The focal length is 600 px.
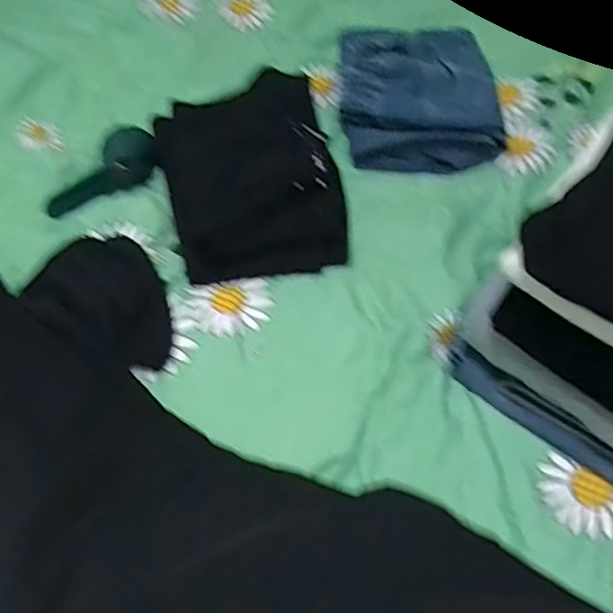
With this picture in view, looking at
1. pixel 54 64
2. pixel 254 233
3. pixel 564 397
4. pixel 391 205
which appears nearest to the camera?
pixel 564 397

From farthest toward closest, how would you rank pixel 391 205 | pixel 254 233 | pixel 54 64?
pixel 54 64 → pixel 391 205 → pixel 254 233

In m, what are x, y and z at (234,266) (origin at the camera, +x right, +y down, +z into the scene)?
(-0.085, -0.047, 0.707)

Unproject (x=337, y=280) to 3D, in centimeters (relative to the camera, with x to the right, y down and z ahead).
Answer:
(3.7, -3.0, 71.1)

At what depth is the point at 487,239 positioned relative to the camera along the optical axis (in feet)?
2.384

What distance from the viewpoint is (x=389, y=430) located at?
0.628m

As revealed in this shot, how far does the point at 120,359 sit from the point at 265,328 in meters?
0.160

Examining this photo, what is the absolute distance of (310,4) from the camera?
0.969m

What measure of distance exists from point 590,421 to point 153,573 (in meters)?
0.417

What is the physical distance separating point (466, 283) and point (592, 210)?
229 mm

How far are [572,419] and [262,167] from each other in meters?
0.421

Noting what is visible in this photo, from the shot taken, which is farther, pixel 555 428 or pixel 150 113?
pixel 150 113

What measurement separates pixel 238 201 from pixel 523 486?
1.411 ft

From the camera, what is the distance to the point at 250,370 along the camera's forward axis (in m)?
0.653

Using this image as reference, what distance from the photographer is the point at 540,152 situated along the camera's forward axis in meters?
0.801

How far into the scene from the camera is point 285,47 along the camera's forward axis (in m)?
0.910

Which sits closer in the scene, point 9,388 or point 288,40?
point 9,388

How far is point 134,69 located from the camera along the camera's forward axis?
0.858 meters

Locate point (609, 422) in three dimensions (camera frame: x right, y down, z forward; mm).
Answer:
(286, 110, 564)

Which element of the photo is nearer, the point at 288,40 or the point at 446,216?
the point at 446,216

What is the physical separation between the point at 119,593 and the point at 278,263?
1.312ft

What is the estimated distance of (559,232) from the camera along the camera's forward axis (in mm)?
486

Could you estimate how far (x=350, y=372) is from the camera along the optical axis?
0.652 m
